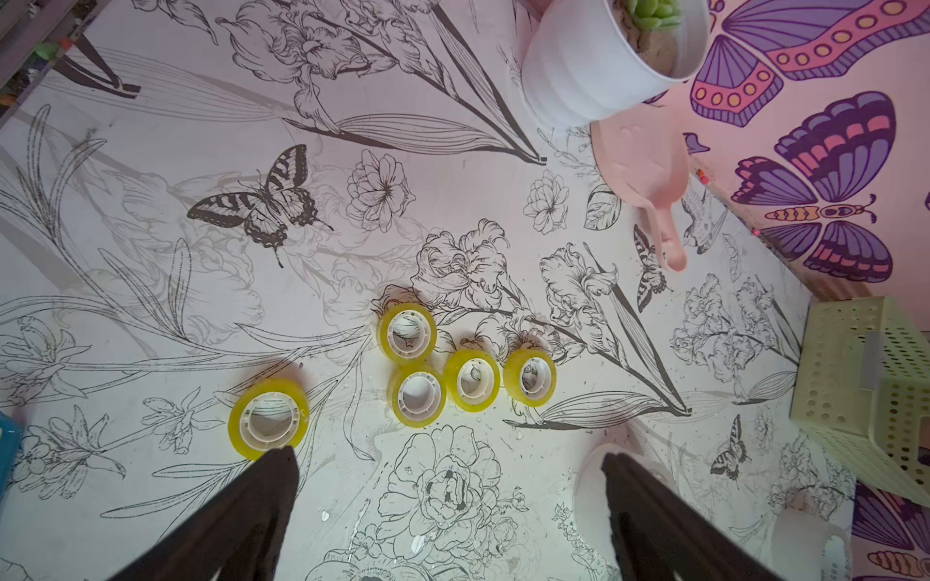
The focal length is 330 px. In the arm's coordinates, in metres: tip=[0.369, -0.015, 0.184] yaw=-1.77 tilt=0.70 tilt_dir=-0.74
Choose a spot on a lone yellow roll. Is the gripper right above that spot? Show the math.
Lone yellow roll: at (269, 418)
Going straight down, the gripper lands at: (360, 379)
Gap right in the picture ≈ -0.062 m
Gap up in the picture ≈ -0.021 m
Picture right, in the arm's axes = (cos(yaw), sin(yaw)) = (cos(-1.77), sin(-1.77)) = (-0.198, -0.980)
Picture up, in the arm's axes = (-sin(yaw), cos(yaw)) = (0.980, -0.198)
Move = gap right * picture right + gap up * picture up = -0.062 * (-0.198, -0.980) + (-0.021) * (0.980, -0.198) = (-0.008, 0.065) m
Goal = tip + move = (0.369, -0.015) + (-0.008, 0.065) = (0.361, 0.050) m
Length of the move = sqrt((-0.008)^2 + 0.065^2) = 0.065 m
Lined up (within 0.02 m)? 0.065 >= 0.02, so no
